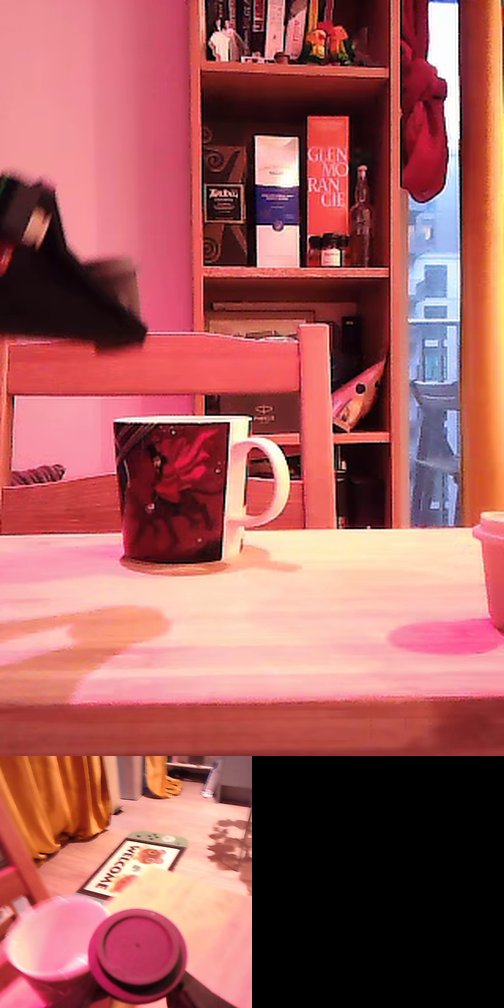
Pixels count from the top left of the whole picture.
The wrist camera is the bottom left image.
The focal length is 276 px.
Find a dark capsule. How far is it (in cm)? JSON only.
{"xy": [137, 953], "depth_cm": 9.6}
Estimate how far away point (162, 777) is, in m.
2.356
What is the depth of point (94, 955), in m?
0.098
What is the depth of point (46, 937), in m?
0.249
